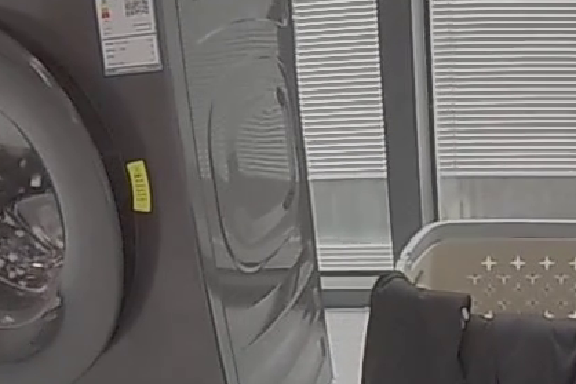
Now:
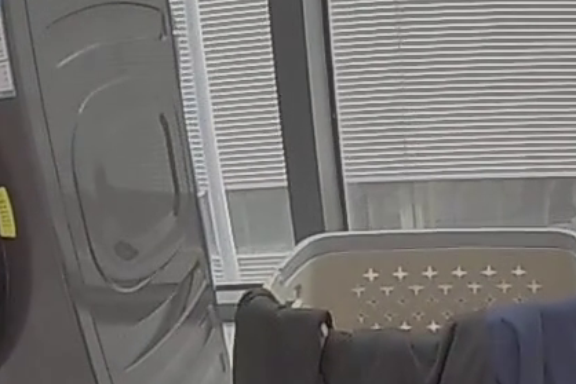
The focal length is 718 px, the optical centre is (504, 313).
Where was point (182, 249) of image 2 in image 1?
[292, 235]
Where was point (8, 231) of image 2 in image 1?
[143, 206]
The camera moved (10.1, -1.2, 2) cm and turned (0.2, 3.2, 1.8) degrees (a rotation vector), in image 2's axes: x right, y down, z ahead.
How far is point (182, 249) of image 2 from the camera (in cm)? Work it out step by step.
Match in image 1: (292, 235)
Lens distortion: too large to triangulate
Depth ~ 99.5 cm
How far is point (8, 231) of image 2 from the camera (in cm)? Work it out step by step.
Match in image 1: (143, 206)
Lens distortion: too large to triangulate
Depth ~ 67.5 cm
